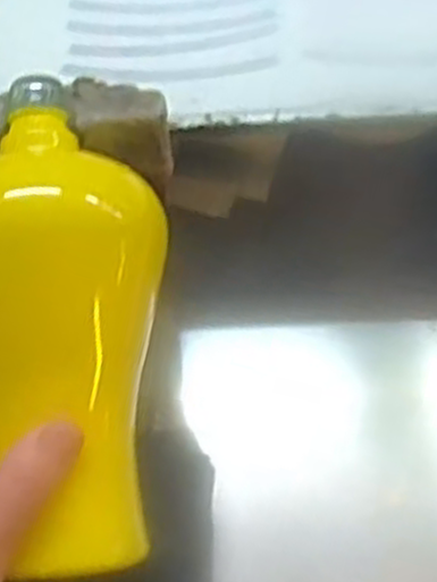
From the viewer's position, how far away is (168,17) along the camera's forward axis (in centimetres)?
48.0

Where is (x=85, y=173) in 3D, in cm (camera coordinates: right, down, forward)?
(-5.8, -5.1, 38.2)

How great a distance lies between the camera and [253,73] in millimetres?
452

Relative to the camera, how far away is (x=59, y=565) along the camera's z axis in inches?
13.70

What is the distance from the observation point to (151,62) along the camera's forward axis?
459 mm

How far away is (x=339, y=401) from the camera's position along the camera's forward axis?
93.0 centimetres

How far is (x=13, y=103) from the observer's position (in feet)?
1.303

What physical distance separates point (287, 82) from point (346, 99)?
0.100 feet

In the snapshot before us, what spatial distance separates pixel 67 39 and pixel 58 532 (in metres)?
0.258

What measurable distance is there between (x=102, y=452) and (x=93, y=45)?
21.9cm

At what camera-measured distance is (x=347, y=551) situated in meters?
0.930

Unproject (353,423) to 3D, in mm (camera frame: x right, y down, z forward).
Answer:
(135, 133, 928)

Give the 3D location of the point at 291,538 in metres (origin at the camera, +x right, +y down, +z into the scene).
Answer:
(0.073, 0.254, 0.947)

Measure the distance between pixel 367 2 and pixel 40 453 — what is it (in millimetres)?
294

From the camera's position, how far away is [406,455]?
2.999 feet

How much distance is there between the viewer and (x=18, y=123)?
0.395 m

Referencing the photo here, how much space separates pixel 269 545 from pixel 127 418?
61.9 cm
